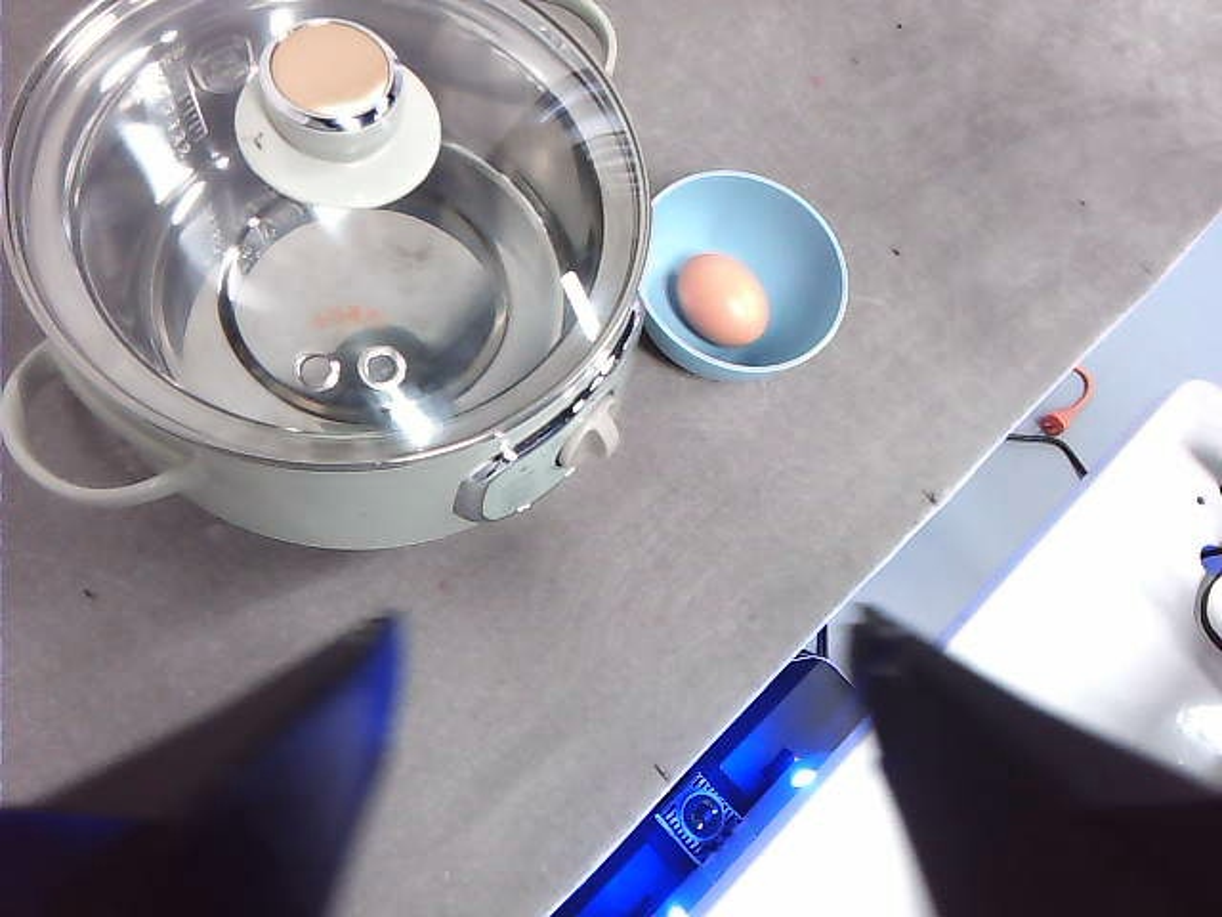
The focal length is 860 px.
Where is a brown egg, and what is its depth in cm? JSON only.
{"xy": [724, 298], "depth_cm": 48.0}
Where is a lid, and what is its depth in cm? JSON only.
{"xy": [480, 172], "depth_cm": 45.6}
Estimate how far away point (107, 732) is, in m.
0.391
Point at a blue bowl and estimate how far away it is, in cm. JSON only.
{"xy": [812, 237], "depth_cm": 47.4}
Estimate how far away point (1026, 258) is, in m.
0.567
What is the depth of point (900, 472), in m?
0.502
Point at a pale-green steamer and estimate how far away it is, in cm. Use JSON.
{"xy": [289, 501], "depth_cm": 33.7}
